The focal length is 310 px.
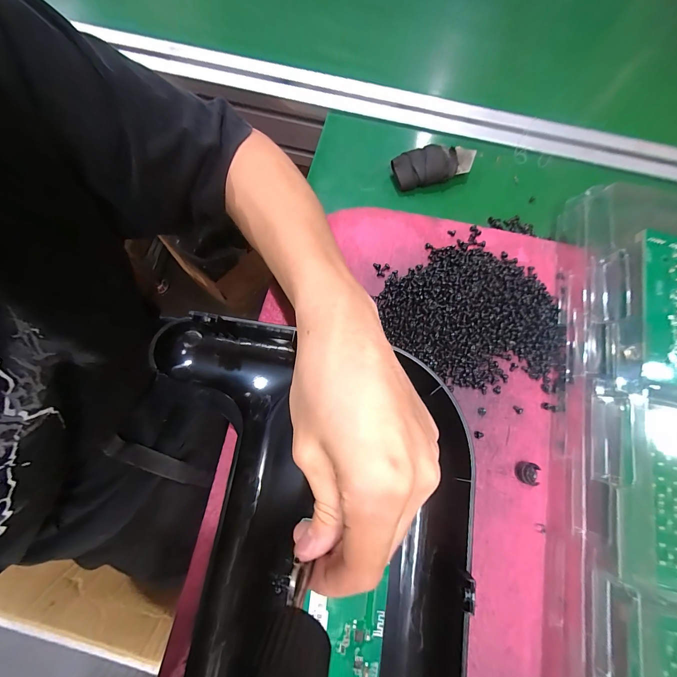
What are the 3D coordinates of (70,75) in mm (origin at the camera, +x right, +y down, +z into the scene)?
(-150, -147, 171)

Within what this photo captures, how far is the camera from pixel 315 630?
0.356 ft

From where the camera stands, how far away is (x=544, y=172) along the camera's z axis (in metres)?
0.277

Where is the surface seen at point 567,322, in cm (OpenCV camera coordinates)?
(18.3, -1.3, 24.3)

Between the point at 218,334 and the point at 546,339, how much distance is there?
9.62 inches

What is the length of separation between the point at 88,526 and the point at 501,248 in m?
0.520

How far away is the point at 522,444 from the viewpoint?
0.219 meters

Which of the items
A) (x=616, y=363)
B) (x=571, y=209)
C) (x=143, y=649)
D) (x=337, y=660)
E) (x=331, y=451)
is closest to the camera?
(x=331, y=451)

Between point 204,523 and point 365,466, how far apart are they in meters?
0.149

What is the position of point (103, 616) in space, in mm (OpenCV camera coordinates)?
(-304, 360, 396)

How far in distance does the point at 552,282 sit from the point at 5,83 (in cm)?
35.8

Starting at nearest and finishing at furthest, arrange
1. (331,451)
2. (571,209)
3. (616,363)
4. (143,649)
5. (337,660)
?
(331,451)
(337,660)
(616,363)
(571,209)
(143,649)

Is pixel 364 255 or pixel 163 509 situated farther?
pixel 163 509

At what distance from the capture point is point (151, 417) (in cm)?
37.1

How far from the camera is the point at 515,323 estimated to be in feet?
0.765

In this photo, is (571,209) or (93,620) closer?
(571,209)

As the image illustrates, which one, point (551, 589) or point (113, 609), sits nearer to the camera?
point (551, 589)

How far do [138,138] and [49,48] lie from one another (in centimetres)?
5.1

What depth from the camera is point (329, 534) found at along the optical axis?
144mm

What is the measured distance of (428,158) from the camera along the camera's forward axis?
26.4 centimetres

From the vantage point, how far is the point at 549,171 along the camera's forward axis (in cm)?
27.7

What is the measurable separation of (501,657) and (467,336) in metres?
0.204

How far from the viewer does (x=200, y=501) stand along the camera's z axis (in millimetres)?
396
